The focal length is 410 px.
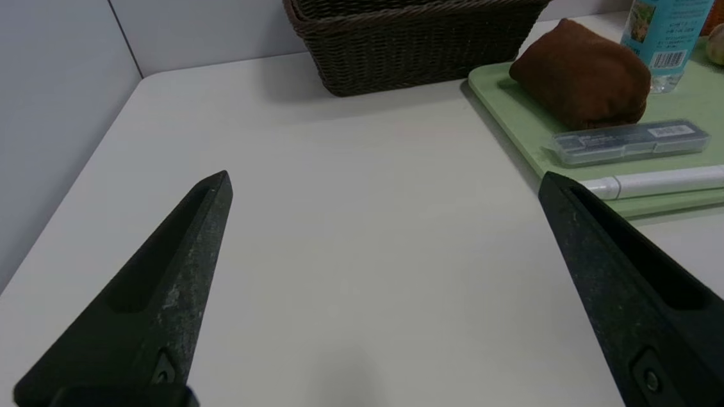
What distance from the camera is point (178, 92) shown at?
536 mm

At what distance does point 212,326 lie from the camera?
0.873 ft

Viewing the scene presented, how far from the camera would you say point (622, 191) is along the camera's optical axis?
12.38 inches

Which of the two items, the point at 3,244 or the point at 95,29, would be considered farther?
the point at 95,29

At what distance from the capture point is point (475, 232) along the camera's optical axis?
31.0cm

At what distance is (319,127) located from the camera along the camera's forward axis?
439 mm

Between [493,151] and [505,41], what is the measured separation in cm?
16.0

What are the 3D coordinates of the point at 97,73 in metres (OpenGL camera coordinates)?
(-0.324, 0.159, -0.487)

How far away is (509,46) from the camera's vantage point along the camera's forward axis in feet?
1.543

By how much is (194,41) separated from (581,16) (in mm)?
580

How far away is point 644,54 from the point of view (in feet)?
1.341

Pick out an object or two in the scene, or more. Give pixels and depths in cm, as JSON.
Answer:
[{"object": "tray", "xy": [519, 120], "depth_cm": 41.4}]

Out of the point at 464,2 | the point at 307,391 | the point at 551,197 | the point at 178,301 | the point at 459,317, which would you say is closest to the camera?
the point at 178,301

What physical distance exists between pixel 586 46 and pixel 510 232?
0.679ft

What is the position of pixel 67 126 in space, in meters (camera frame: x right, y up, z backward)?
(-0.311, 0.081, -0.421)

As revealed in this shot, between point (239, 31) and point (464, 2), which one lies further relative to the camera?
point (239, 31)

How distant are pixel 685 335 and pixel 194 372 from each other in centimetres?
24.5

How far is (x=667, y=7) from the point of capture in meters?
0.377
